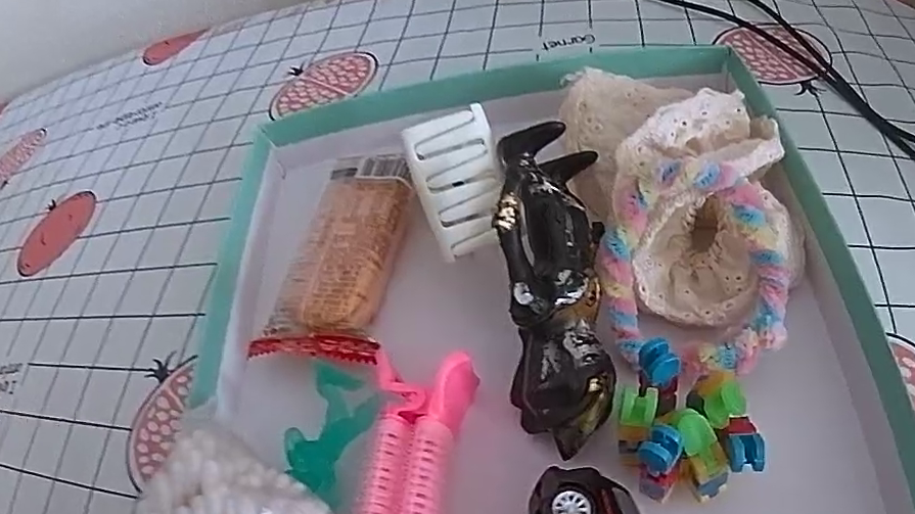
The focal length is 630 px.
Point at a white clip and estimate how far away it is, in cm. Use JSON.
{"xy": [452, 179], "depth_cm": 21.3}
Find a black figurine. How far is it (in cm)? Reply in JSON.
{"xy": [554, 281], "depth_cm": 19.2}
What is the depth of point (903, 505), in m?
0.166
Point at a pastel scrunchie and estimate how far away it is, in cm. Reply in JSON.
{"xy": [707, 261], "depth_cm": 21.6}
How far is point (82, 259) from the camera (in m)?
0.299
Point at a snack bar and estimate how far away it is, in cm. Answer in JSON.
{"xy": [345, 250], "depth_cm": 22.6}
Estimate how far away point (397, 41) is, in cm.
35.5
